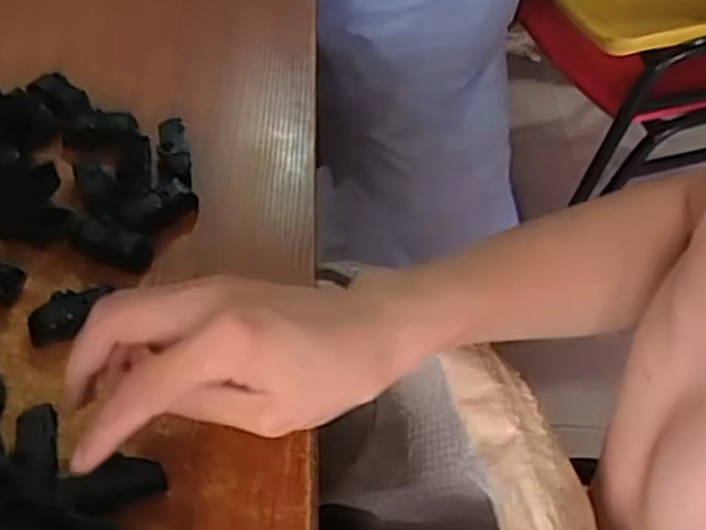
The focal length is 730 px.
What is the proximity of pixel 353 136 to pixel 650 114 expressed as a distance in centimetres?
42.0

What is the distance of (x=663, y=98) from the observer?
0.94m

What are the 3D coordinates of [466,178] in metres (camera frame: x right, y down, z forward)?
(0.138, -0.108, 0.919)

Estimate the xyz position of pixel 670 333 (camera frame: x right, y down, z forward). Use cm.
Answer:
(11.3, 2.4, 28.2)

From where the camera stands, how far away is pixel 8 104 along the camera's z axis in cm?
41.7

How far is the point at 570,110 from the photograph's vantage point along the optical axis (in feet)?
4.62

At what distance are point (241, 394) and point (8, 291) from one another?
0.16m

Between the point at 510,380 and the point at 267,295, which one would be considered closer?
the point at 267,295

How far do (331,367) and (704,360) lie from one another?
127 mm

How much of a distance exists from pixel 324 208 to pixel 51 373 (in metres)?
0.48

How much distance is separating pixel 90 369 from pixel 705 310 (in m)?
0.22

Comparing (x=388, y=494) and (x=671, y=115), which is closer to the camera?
(x=388, y=494)

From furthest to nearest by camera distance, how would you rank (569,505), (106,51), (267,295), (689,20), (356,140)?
1. (689,20)
2. (356,140)
3. (106,51)
4. (569,505)
5. (267,295)

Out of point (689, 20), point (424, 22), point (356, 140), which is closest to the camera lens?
point (424, 22)

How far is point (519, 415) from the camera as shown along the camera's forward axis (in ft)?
1.17

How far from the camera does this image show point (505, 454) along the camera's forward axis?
0.35 m

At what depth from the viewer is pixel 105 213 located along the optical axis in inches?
15.15

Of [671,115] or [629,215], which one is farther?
[671,115]

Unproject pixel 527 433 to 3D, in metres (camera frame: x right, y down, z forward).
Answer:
(0.078, 0.076, 0.351)

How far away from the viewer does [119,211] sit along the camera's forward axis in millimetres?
387

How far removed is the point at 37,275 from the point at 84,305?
0.05m

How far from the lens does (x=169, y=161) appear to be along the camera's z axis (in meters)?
0.41

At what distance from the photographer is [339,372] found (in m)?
0.29
